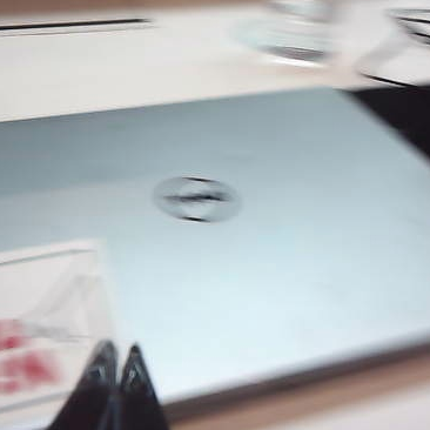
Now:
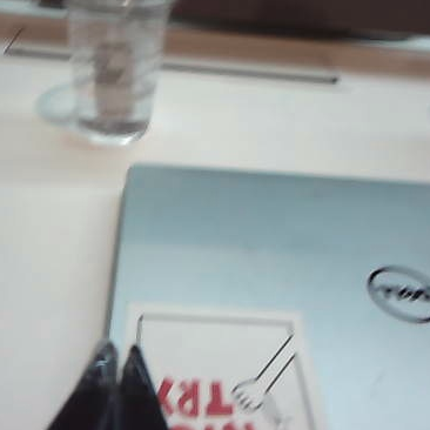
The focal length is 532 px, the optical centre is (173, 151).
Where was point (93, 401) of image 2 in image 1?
on the gripper
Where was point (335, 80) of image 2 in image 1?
[144, 19]
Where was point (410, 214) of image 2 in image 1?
[201, 126]
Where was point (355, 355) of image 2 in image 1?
[141, 261]
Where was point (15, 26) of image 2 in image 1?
out of view
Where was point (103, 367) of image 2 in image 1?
on the gripper
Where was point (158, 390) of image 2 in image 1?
out of view
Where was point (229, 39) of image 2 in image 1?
out of view
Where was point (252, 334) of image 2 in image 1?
[40, 267]
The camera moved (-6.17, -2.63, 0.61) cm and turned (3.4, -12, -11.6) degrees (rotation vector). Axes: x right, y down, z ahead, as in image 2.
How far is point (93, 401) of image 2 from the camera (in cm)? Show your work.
Same point in image 1: it moves with the camera, so can't triangulate
Depth ≈ 8.1 cm
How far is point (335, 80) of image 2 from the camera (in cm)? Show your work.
Same point in image 1: (144, 19)
Lens distortion: small
Without the rotation = (144, 19) rotated by (-3.4, 12, 11.6) degrees = (279, 58)
Disparity in x = 279 - 335 = -56 px
Pixels from centre = 279 - 173 = 106 px
Depth = (focal length · move right - pixels from centre · move ahead) / disparity = (532 · (-6.17) - 106 · 0.61) / (-56) = (-3282.44 - 64.66) / (-56) = -3347.1 / (-56) = 59.8 cm
